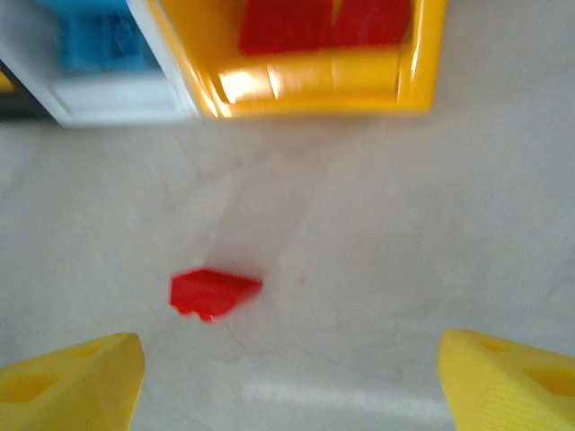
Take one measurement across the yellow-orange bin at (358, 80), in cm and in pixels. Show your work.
Real span ~ 12.0 cm
Opposite edges: (175, 58), (437, 58)
Span in pixels = 437 - 175 = 262 px
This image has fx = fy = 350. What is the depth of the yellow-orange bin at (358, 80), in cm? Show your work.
Depth = focal length * real span / span in pixels = 350 * 12.0 / 262 = 16.0 cm
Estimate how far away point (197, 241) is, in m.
0.241
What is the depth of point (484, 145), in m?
0.174
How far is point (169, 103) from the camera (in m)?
0.200
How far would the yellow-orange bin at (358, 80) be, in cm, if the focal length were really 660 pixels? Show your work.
Depth = focal length * real span / span in pixels = 660 * 12.0 / 262 = 30.2 cm
